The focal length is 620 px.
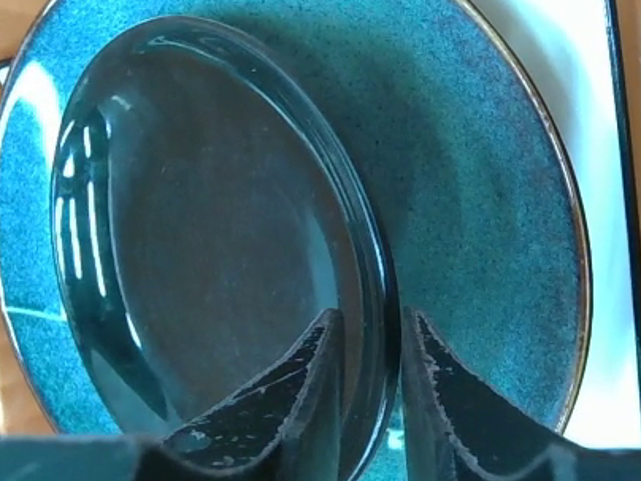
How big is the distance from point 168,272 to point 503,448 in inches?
5.92

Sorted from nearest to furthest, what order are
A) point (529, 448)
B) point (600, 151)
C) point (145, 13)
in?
point (529, 448) → point (600, 151) → point (145, 13)

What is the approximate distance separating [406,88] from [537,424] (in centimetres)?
10.6

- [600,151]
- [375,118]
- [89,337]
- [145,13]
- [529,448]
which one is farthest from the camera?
[89,337]

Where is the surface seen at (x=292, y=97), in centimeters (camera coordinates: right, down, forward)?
(-0.7, -3.6, 15.8)

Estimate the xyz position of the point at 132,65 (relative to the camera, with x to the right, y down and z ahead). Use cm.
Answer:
(-5.4, -5.0, 18.6)

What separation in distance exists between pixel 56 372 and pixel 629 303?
0.638ft

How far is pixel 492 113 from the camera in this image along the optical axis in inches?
5.95

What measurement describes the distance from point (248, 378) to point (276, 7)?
0.109m

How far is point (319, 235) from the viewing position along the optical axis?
164mm

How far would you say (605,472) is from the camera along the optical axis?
32 mm

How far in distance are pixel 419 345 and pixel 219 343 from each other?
9.6cm

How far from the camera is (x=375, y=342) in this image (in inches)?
5.98

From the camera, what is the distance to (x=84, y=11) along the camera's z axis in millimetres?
202

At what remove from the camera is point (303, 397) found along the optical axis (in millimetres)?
92

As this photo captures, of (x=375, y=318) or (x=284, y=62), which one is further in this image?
(x=284, y=62)

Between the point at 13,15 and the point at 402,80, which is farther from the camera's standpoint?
the point at 13,15

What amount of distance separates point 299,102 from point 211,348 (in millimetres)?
84

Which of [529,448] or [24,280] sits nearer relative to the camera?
[529,448]

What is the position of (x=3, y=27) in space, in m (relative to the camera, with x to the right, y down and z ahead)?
(-0.110, -0.075, 0.229)

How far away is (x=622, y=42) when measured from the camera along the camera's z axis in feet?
0.474

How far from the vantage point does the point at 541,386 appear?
157mm

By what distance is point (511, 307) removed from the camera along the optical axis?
16.0cm
